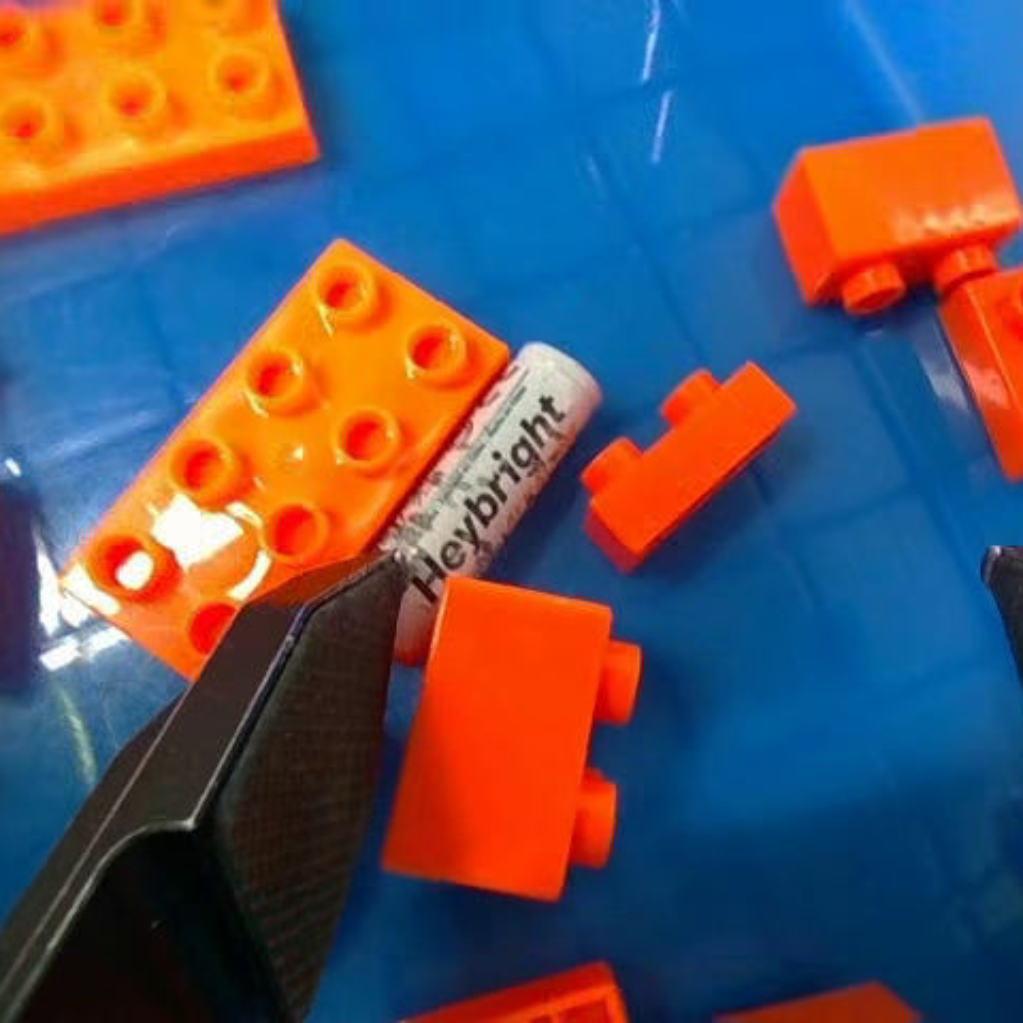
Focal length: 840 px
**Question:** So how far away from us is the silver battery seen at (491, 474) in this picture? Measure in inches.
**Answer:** 4.2

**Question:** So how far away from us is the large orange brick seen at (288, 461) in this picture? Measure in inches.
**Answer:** 4.2

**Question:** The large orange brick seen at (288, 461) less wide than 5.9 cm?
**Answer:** Yep.

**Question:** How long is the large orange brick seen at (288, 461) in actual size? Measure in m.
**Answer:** 0.057

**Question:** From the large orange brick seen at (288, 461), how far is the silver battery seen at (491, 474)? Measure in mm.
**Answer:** 26

